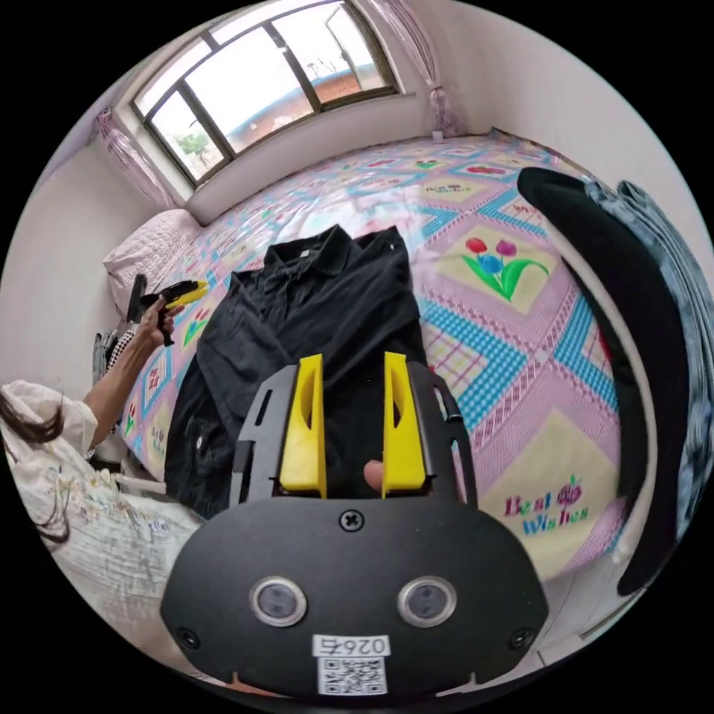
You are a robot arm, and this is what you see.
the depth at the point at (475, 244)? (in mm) roughly 382 millimetres
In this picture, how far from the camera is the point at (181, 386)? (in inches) roughly 17.7 inches
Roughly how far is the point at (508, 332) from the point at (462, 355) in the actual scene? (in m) roughly 0.093 metres
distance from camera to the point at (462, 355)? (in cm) roughly 29.7 centimetres
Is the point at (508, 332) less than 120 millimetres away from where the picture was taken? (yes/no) no
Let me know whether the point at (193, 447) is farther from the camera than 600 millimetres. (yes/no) no
